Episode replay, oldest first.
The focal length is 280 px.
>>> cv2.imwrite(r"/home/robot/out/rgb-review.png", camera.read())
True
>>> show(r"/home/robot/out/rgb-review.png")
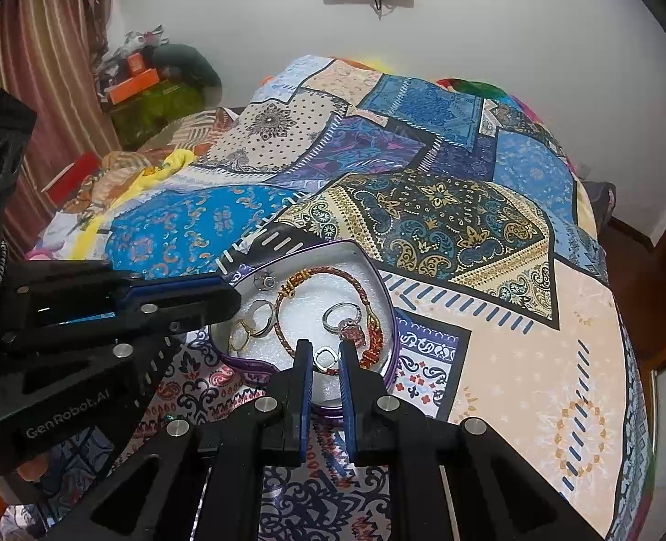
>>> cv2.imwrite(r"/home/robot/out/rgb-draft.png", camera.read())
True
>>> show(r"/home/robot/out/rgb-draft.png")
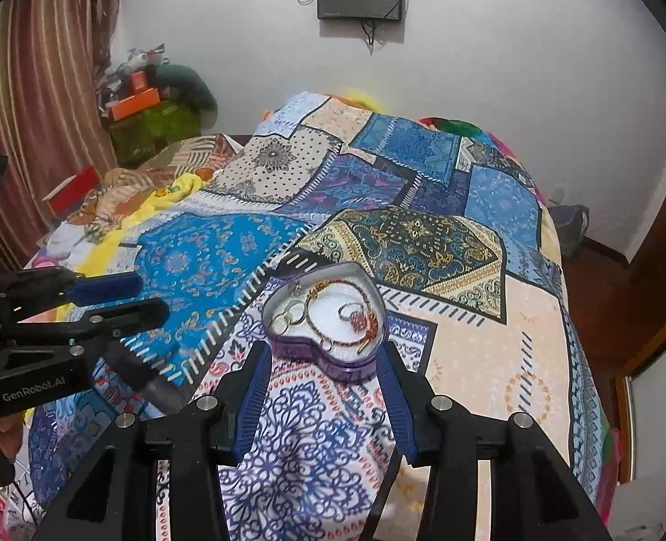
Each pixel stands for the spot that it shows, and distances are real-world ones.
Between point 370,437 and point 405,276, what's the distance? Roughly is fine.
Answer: about 7 in
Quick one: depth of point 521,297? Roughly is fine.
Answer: about 11 in
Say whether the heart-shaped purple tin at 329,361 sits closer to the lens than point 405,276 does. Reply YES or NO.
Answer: YES
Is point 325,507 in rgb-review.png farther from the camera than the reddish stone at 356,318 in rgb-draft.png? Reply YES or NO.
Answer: NO
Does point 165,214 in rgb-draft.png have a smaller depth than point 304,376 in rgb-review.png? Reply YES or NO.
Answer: NO
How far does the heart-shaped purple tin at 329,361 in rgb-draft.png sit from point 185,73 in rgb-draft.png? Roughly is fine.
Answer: about 69 in
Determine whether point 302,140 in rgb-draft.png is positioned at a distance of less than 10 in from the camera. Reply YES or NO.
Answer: NO
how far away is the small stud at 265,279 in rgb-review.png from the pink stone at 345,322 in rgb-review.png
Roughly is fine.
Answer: about 2 in
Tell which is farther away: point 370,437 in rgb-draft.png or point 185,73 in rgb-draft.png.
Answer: point 185,73 in rgb-draft.png
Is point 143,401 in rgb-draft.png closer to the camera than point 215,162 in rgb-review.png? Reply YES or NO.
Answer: YES
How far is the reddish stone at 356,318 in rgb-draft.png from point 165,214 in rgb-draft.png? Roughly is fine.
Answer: about 16 in
